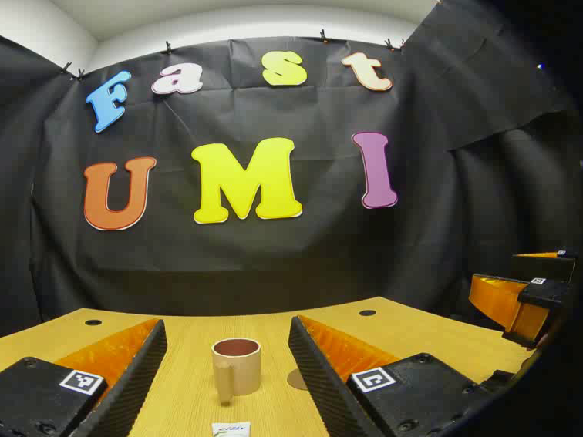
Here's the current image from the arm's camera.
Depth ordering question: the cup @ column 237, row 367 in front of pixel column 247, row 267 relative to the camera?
yes
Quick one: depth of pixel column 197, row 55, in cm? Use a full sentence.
From where the picture was taken, pixel column 197, row 55 is about 77.7 centimetres away.
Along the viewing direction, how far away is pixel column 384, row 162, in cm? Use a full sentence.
Measured from the camera, pixel column 384, row 162 is 80.4 centimetres away.
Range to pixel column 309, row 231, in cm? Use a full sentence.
The range from the camera to pixel column 309, row 231 is 78.9 centimetres.
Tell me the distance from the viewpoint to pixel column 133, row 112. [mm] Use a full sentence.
Looking through the camera, pixel column 133, row 112 is about 718 millimetres away.
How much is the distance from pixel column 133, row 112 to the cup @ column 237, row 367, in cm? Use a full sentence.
Measured point to point, pixel column 133, row 112 and the cup @ column 237, row 367 are 97.6 centimetres apart.
